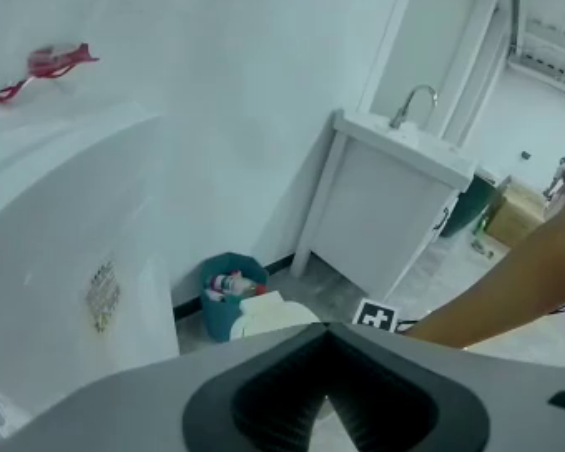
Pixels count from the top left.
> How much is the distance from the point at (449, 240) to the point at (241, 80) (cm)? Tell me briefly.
Roughly 225.2 centimeters in a straight line.
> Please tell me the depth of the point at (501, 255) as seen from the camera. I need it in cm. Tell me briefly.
Roughly 201.5 centimeters from the viewpoint.
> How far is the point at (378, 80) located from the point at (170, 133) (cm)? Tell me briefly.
Just about 90.8 centimeters.
